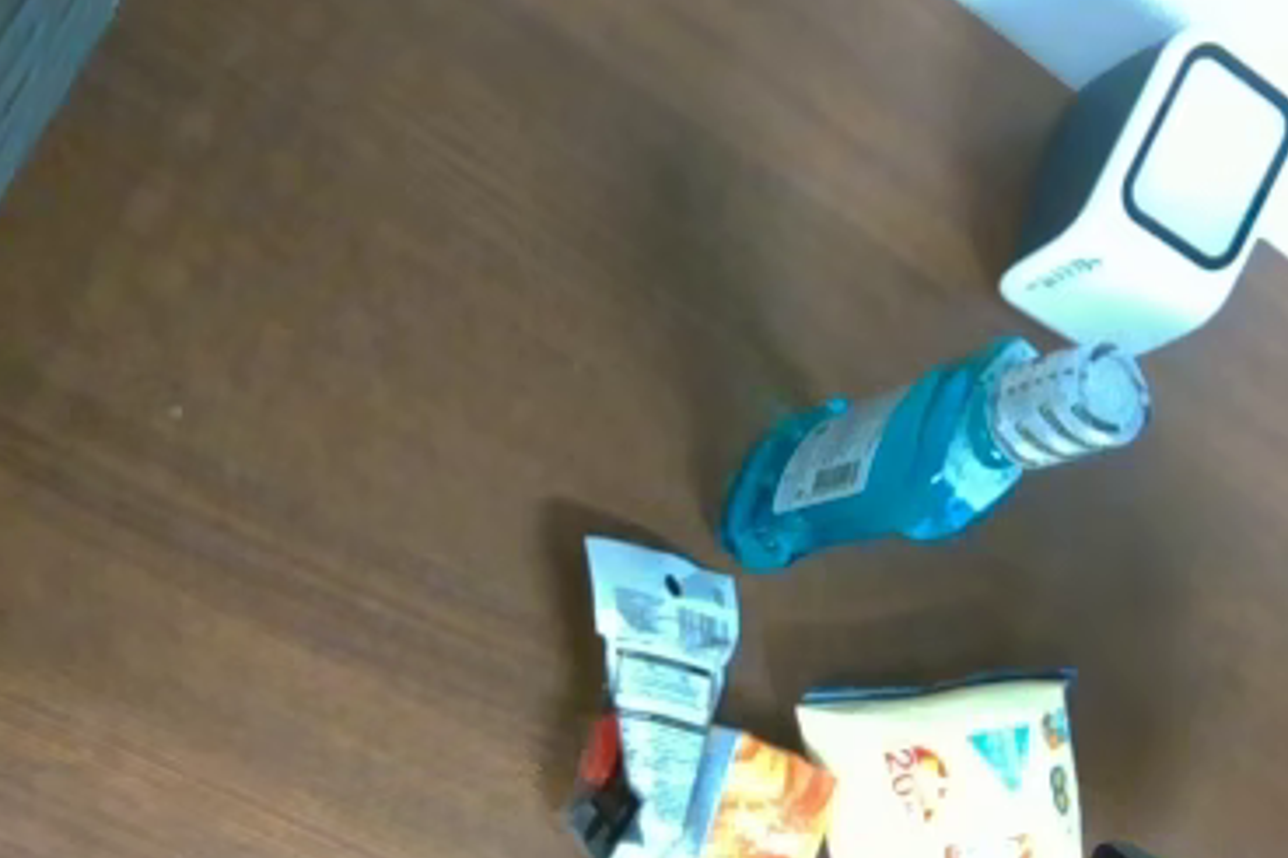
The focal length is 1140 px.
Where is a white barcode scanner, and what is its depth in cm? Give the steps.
Position in the image: (1174, 138)
Opposite edges: (1050, 144), (1250, 244)
Span in the image = sqrt((1250 - 1050)^2 + (244 - 144)^2) = 224 px
Real span: about 10.1 cm
Distance from the camera = focal length * real span / span in the image = 1140 * 10.1 / 224 = 51.4 cm
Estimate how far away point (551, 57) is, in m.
0.474
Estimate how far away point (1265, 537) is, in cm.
59.5
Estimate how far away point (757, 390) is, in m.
0.488
